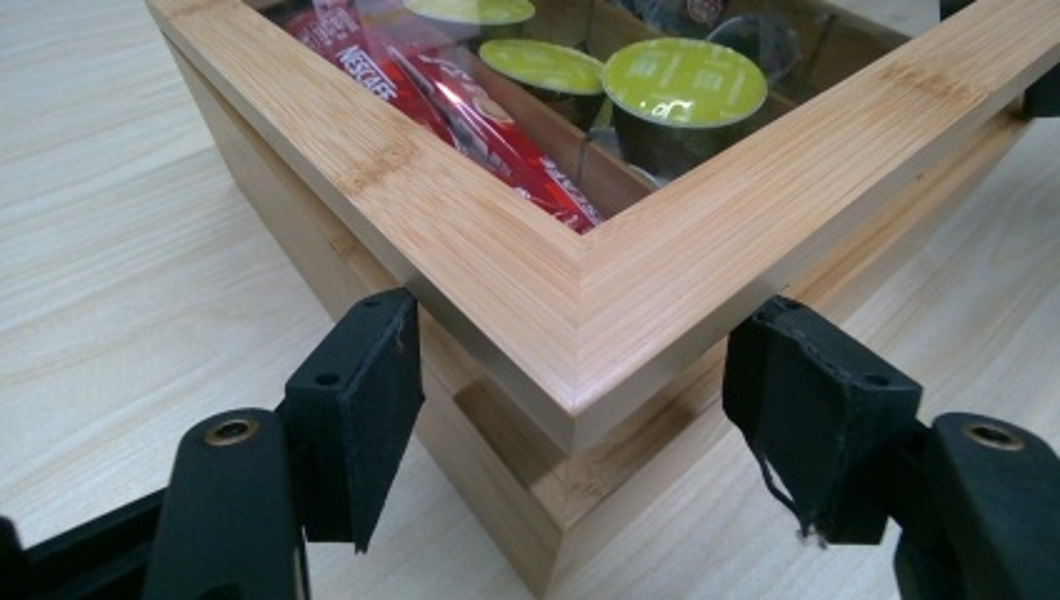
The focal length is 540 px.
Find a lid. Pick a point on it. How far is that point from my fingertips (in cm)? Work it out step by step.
Where the fingertips would meet: pixel (576, 336), depth ≈ 11.4 cm
Lid: pixel (678, 81), depth ≈ 17.4 cm
Ahead = object depth − fingertip depth = 17.4 − 11.4 = 6.0 cm
Right of the fingertips ≈ 3.8 cm
Down from the fingertips ≈ -7.8 cm
Distance = √(ahead² + right² + down²) = √(6.0² + 3.8² + (-7.8)²) = 10.5 cm
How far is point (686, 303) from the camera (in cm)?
7.8
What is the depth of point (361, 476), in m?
0.07
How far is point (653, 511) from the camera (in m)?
0.17
